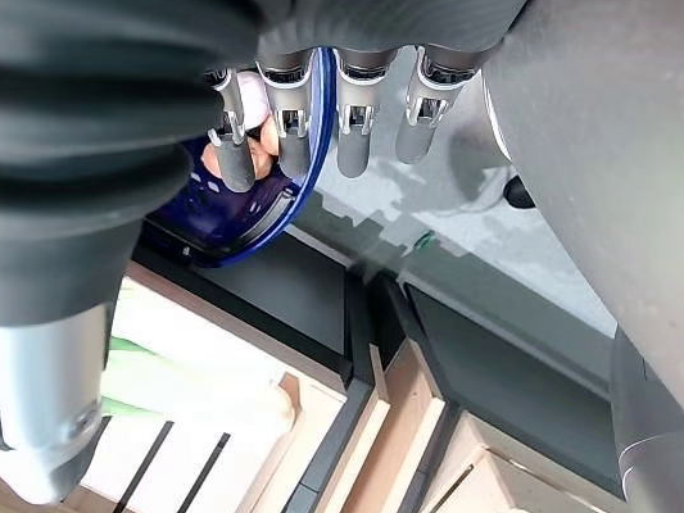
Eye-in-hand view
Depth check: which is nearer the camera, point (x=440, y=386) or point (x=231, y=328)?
Point (x=231, y=328)
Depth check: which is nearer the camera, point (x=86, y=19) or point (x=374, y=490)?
Point (x=86, y=19)
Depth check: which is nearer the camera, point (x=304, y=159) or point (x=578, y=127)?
Point (x=578, y=127)
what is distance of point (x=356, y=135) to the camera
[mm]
180 mm
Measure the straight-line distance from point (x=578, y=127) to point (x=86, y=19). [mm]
96 mm
